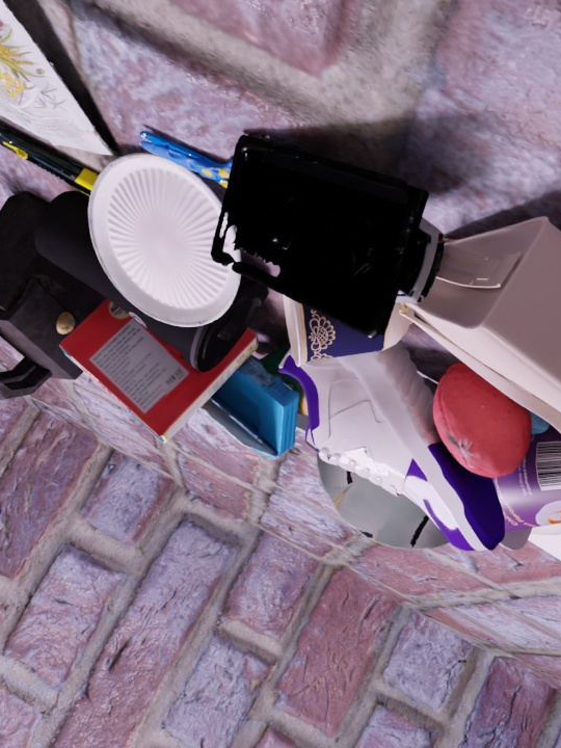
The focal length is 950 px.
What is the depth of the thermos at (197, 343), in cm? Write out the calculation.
Opposite edges: (37, 227), (243, 333)
Actual size across the view ≈ 22.3 cm
Size in pixels = √((243 − 37)² + (333 − 227)²) = 232 px
Depth = focal length × actual size / size in pixels = 950 × 22.3 / 232 = 91.3 cm
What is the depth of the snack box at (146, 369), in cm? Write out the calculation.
Opposite edges: (106, 299), (215, 393)
Actual size across the view ≈ 14.6 cm
Size in pixels = √((215 − 106)² + (393 − 299)²) = 144 px
Depth = focal length × actual size / size in pixels = 950 × 14.6 / 144 = 96.3 cm
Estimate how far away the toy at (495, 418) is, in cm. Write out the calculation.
Opposite edges: (434, 393), (524, 459)
Actual size across the view ≈ 8.7 cm
Size in pixels = √((524 − 434)² + (459 − 393)²) = 112 px
Depth = focal length × actual size / size in pixels = 950 × 8.7 / 112 = 73.8 cm
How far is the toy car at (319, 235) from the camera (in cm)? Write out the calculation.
Opposite edges: (222, 201), (424, 264)
Actual size across the view ≈ 13.9 cm
Size in pixels = √((424 − 222)² + (264 − 201)²) = 212 px
Depth = focal length × actual size / size in pixels = 950 × 13.9 / 212 = 62.3 cm
